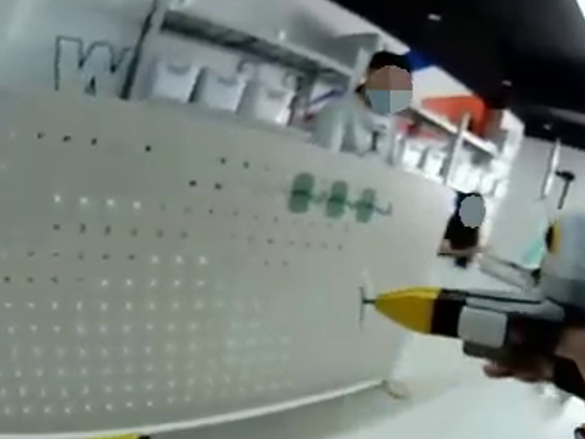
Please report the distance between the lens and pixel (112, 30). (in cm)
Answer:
223.9 centimetres
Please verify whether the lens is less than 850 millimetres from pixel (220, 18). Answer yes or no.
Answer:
no
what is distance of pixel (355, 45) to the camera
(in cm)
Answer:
292.3 centimetres
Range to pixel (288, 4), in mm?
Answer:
2838 millimetres
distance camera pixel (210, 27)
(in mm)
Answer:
2196 millimetres
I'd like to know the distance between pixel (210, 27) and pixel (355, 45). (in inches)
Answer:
51.2 inches
